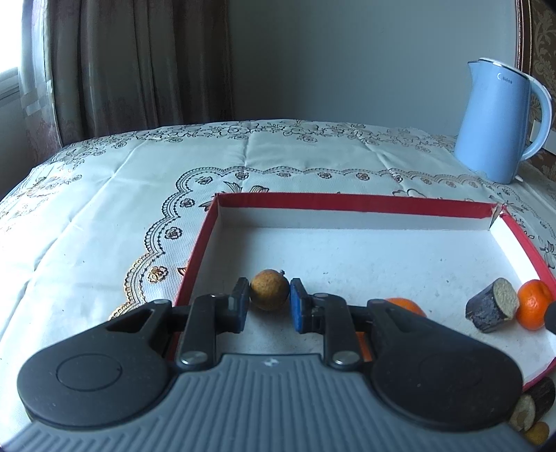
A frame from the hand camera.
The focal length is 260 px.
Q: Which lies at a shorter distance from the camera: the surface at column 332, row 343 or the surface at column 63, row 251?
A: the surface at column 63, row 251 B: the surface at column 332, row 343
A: B
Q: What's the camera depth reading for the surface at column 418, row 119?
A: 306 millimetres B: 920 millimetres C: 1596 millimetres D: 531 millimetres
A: B
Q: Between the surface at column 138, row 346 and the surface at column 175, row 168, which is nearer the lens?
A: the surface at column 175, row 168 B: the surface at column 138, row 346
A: B
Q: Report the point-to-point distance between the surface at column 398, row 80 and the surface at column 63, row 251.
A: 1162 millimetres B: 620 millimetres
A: A
